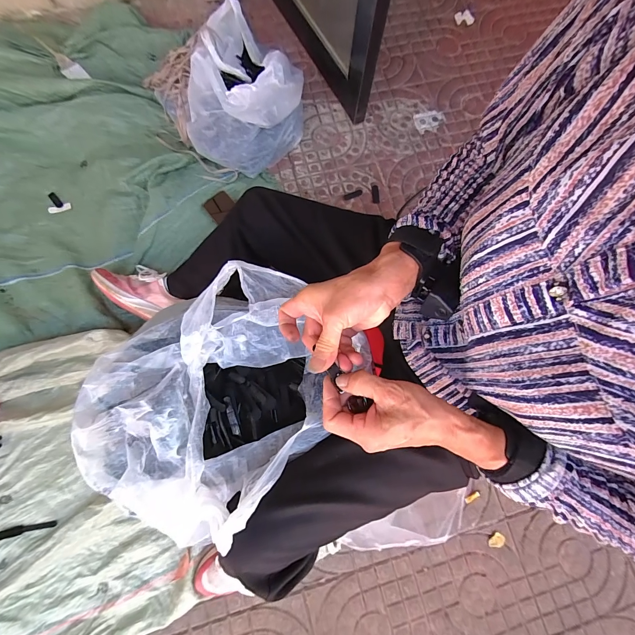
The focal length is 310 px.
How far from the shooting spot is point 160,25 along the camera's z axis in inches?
39.54

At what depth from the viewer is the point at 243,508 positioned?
0.327 meters

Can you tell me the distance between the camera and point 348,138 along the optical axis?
3.229 feet

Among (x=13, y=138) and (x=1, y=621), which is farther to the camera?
(x=13, y=138)

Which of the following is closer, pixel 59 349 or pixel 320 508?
pixel 320 508

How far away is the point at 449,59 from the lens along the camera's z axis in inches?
44.59

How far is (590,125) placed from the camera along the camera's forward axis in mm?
171

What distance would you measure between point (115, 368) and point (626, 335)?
480 mm

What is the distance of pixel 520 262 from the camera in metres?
0.218

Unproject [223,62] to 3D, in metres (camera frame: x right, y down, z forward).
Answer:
(-0.246, -0.667, 0.816)

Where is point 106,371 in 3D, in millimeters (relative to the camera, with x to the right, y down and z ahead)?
(-264, 67, 390)

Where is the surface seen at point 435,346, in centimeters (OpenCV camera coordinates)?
(12.9, 3.2, 34.0)

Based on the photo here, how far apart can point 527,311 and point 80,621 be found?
1.024m

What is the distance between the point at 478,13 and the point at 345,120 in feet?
2.621

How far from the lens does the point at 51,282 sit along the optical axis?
0.800 meters

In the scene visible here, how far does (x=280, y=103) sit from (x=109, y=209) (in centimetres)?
54.0

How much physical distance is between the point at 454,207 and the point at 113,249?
86.0cm

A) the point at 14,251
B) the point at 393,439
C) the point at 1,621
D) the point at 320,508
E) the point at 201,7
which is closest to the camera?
the point at 393,439

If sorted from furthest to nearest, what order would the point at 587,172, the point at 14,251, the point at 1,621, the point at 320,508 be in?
the point at 14,251 > the point at 1,621 > the point at 320,508 > the point at 587,172

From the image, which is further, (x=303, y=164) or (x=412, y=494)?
(x=303, y=164)

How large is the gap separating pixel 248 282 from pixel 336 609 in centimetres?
74.9

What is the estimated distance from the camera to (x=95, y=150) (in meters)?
0.877

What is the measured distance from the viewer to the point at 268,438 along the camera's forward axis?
42.8 centimetres
